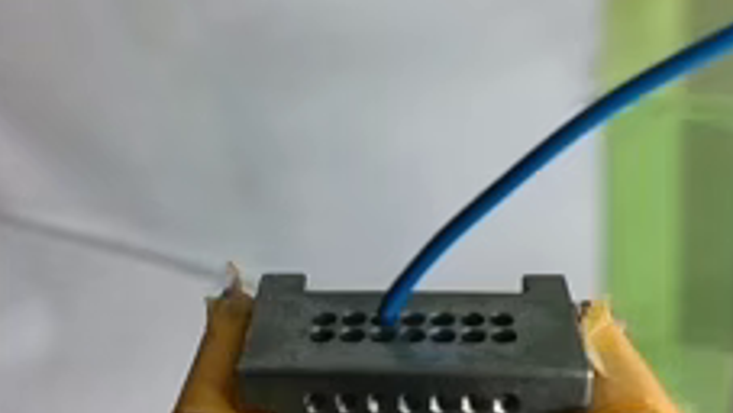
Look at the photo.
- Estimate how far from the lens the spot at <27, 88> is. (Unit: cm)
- about 45.6 cm
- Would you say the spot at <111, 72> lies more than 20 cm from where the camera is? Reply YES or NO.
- YES
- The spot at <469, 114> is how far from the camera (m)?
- about 0.367 m
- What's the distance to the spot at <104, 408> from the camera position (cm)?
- about 53.6 cm
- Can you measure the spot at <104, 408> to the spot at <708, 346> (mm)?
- about 326 mm
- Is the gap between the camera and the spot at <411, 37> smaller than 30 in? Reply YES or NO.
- YES
